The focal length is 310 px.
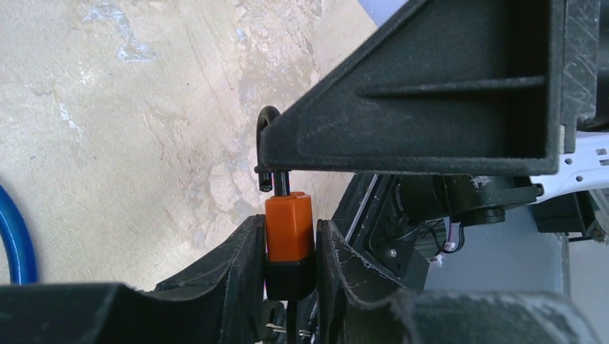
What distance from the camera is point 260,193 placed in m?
0.299

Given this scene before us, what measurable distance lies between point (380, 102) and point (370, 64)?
1.2 cm

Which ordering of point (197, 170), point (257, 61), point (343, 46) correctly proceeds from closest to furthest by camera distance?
point (197, 170)
point (257, 61)
point (343, 46)

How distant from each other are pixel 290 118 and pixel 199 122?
0.680ft

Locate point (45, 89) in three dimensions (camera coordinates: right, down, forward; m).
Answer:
(-0.188, -0.060, 0.217)

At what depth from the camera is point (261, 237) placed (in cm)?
11.9

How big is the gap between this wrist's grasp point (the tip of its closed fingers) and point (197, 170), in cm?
15.2

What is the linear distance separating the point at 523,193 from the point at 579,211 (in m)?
0.455

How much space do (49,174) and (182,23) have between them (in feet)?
0.592

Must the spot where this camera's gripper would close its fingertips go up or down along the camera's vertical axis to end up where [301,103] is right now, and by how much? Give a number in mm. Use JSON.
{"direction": "up", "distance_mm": 47}

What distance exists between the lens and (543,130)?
0.076 m

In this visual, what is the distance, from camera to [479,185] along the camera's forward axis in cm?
29.8

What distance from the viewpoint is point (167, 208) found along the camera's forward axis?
9.67 inches

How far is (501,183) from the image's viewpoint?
294 millimetres

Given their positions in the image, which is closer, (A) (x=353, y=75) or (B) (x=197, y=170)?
(A) (x=353, y=75)

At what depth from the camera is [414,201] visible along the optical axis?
0.374 m

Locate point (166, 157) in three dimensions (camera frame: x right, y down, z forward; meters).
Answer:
(-0.118, -0.014, 0.255)

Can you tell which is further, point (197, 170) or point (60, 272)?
point (197, 170)

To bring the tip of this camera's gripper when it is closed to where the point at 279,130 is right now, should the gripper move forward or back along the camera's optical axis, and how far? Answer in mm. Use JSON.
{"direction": "back", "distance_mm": 49}

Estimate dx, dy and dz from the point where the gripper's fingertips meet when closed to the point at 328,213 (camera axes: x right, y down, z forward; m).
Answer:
(0.029, 0.019, 0.196)

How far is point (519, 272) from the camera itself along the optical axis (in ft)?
1.847

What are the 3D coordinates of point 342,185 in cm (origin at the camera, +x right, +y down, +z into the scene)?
(3.9, 1.3, 36.8)

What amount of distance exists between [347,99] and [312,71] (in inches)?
12.34

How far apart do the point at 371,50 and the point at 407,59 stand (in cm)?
1.1

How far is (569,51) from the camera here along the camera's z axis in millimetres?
90

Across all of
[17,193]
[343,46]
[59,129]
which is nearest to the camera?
[17,193]

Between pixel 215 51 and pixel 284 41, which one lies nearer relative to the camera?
pixel 215 51
